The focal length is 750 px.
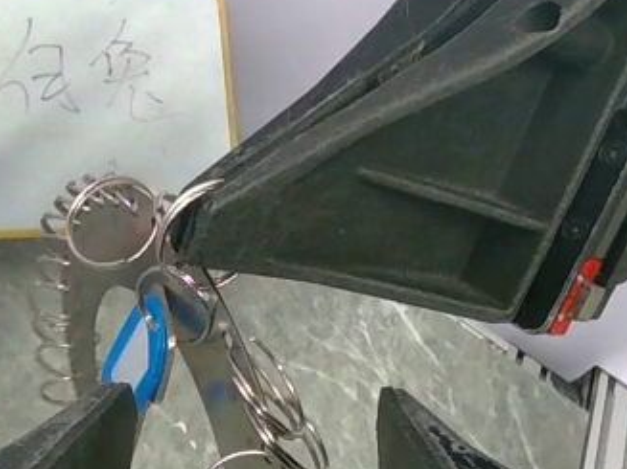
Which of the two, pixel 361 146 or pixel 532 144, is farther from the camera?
pixel 532 144

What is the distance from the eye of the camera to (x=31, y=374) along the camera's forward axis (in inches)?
19.75

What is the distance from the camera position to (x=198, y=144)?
0.64m

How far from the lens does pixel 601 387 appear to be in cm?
76.0

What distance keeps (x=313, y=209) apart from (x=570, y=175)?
5.8 cm

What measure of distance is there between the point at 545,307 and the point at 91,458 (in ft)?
0.35

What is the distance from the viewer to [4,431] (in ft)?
1.53

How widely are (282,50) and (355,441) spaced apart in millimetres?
368

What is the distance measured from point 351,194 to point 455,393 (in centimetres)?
55.2

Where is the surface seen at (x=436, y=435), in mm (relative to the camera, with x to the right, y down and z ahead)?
(18, 30, 111)

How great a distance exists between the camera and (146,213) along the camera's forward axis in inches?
5.99

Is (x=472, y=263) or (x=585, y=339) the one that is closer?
(x=472, y=263)

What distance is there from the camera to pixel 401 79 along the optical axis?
5.93 inches

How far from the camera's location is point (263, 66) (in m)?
0.74

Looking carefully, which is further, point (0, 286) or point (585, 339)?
point (585, 339)

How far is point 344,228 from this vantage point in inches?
6.00

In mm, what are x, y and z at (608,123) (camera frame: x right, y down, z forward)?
(62, -23, 163)

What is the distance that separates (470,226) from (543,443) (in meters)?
0.57

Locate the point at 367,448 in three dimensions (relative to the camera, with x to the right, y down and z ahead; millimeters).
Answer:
(43, 170, 583)

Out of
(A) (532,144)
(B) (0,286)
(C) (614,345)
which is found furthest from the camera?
(C) (614,345)

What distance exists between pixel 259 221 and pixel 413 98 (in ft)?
0.12

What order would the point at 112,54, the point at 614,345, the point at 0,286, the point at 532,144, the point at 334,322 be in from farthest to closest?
the point at 614,345 → the point at 334,322 → the point at 112,54 → the point at 0,286 → the point at 532,144

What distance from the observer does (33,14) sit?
568 mm
